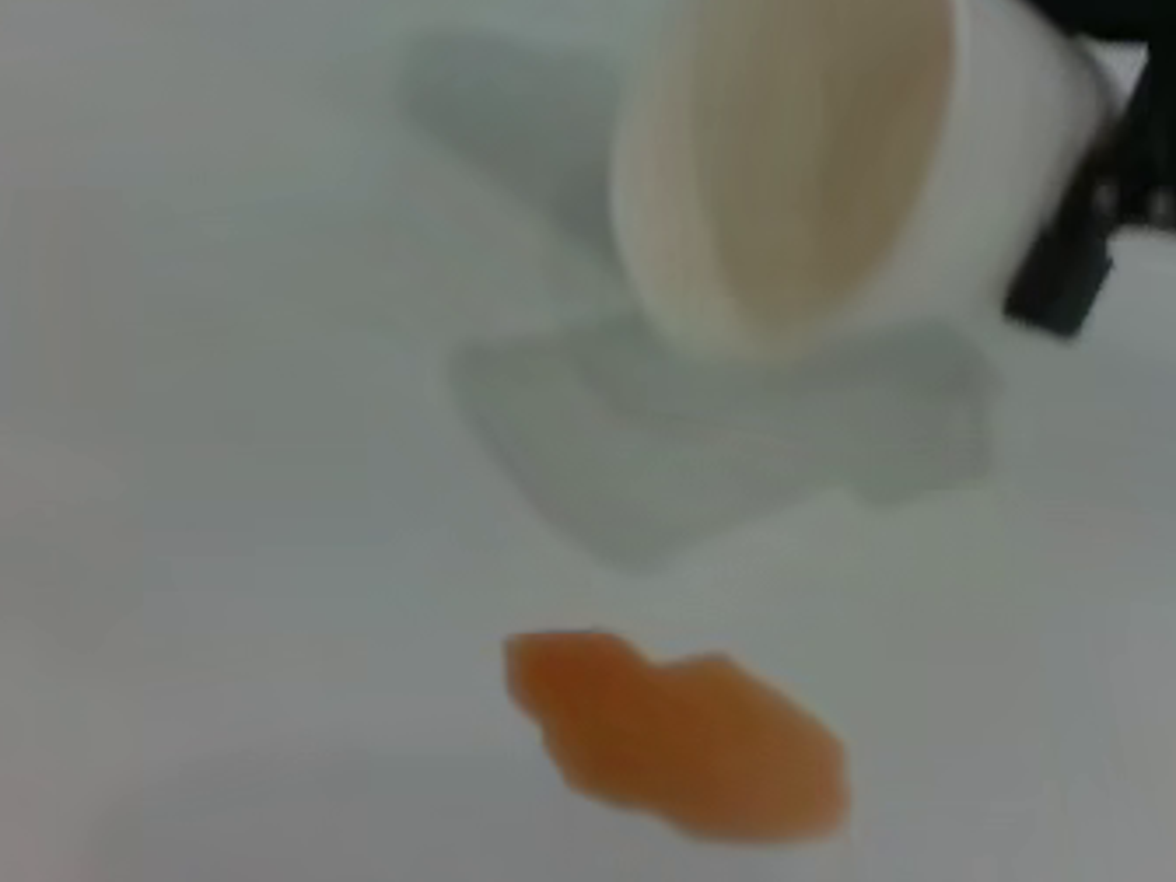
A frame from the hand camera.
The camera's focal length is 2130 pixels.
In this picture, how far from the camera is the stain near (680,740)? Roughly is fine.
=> Close to 35 cm.
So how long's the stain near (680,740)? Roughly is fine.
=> Around 6 cm long.
